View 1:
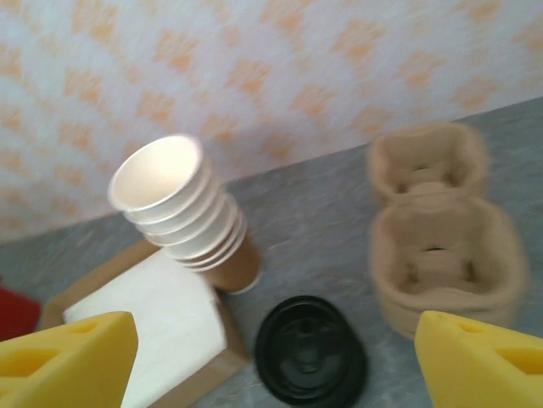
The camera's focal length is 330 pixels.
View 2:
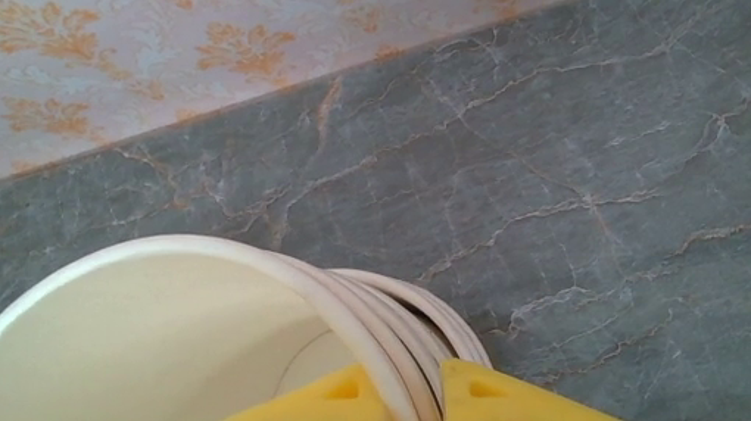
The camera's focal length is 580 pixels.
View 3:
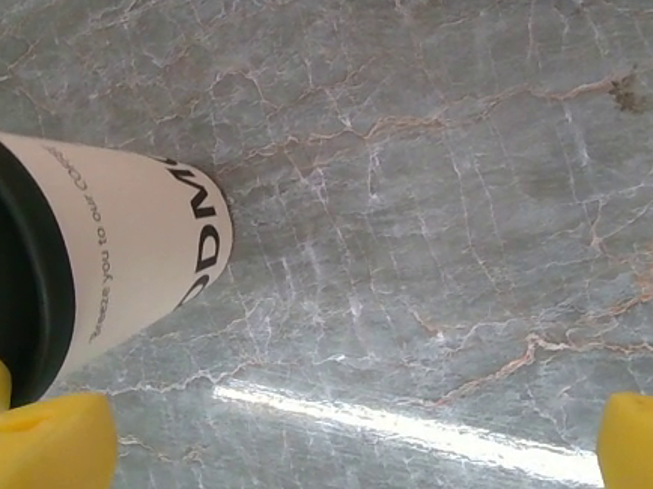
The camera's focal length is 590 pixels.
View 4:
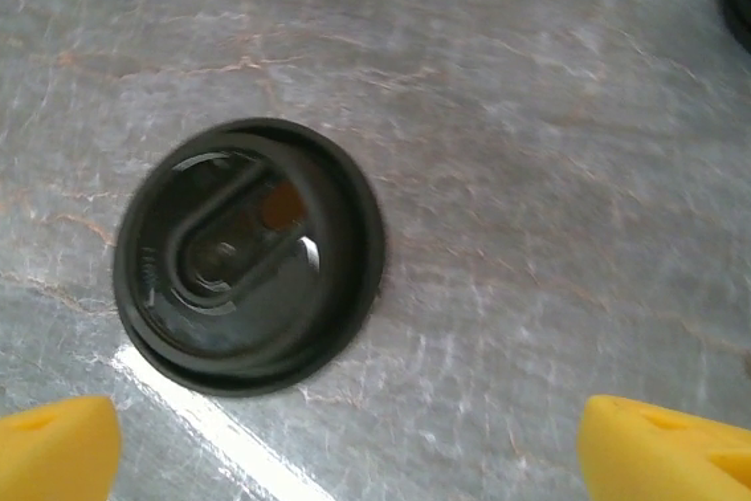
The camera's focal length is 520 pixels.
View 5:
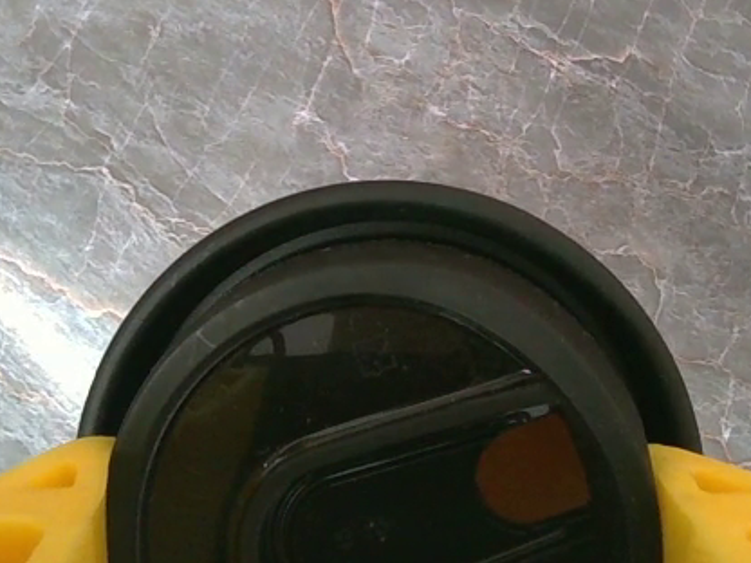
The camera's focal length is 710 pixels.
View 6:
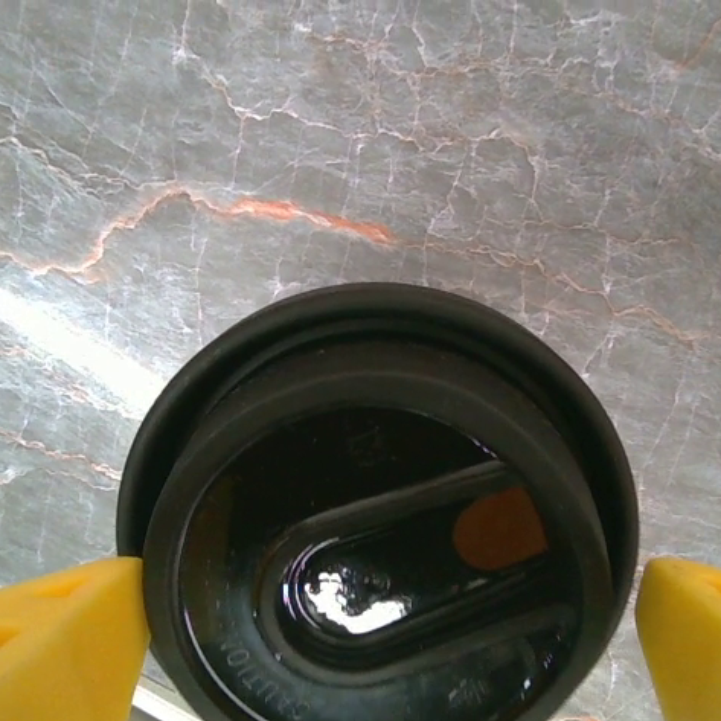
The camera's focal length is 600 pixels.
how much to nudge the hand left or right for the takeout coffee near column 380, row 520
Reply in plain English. From here, 0.2 cm to the left.
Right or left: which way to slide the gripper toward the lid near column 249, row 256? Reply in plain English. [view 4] The lid near column 249, row 256? left.
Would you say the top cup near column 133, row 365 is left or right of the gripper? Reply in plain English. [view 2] Should be left.
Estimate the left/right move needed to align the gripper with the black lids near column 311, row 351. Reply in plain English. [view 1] Roughly 3.4 cm to the right.
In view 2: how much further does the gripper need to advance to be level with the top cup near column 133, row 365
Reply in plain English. About 1.8 cm.
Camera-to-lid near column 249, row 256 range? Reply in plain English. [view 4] Close to 15.1 cm.
